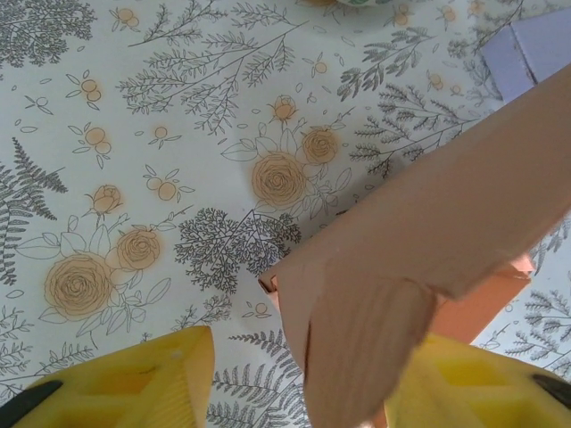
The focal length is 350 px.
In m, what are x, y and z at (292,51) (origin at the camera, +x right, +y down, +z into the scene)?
(0.003, -0.128, 0.272)

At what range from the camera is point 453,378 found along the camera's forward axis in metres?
0.072

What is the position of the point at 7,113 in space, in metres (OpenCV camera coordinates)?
(-0.186, -0.067, 0.228)

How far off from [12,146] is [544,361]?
412 mm

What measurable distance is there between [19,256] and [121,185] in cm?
7.5

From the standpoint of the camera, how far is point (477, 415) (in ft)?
0.191

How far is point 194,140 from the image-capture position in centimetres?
24.7

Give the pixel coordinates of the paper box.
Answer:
(446, 223)

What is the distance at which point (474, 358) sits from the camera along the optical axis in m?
0.070

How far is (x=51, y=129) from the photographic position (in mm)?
231

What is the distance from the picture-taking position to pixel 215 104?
0.832 ft

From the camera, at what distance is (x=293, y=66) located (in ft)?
0.885

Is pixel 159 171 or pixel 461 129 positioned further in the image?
pixel 461 129

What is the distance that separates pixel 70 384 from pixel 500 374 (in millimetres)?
80

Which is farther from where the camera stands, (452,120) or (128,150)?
(452,120)

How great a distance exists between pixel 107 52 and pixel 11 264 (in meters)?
0.157

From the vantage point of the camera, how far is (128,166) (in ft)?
0.773

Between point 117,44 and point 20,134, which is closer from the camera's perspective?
point 20,134
